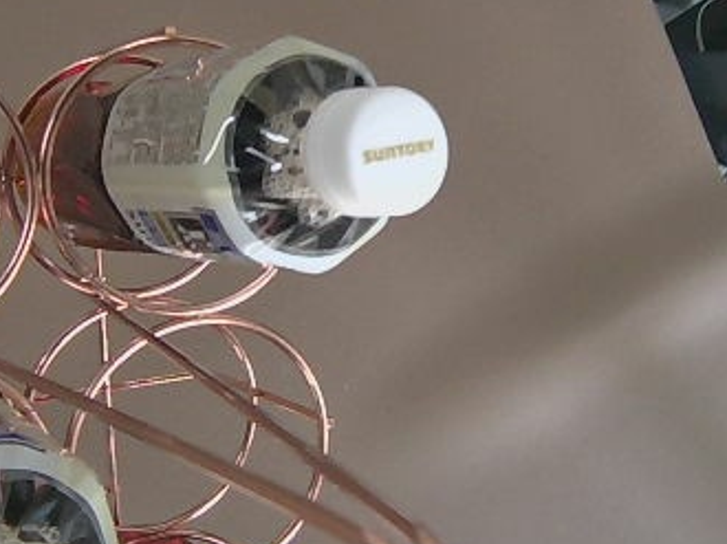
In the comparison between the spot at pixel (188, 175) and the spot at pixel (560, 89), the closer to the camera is the spot at pixel (188, 175).
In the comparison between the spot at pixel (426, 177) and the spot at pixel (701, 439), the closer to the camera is the spot at pixel (426, 177).
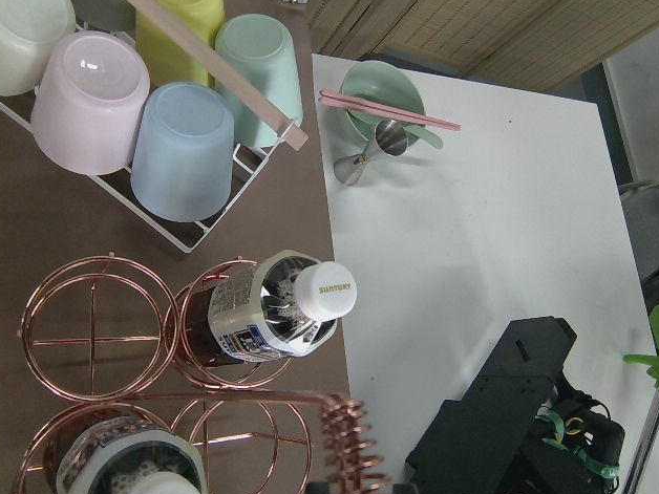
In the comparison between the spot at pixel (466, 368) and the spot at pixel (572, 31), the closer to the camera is the spot at pixel (466, 368).
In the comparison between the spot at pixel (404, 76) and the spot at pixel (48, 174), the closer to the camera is the spot at pixel (48, 174).
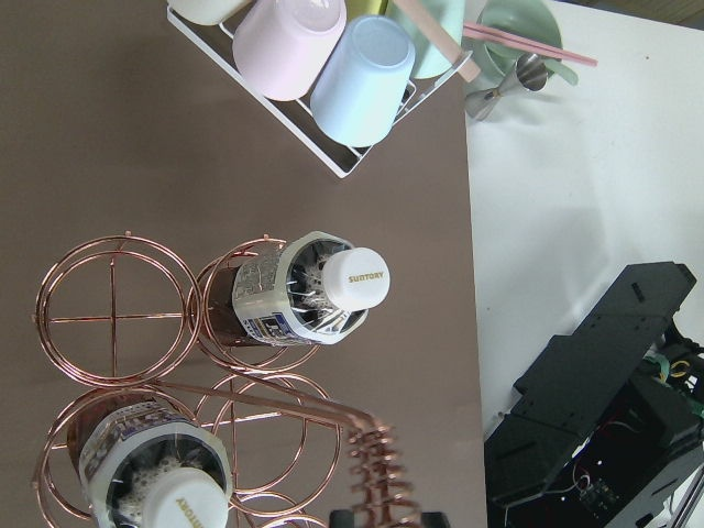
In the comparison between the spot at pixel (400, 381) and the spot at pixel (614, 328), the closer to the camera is the spot at pixel (400, 381).
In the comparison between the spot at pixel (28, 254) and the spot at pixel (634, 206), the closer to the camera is the spot at pixel (28, 254).
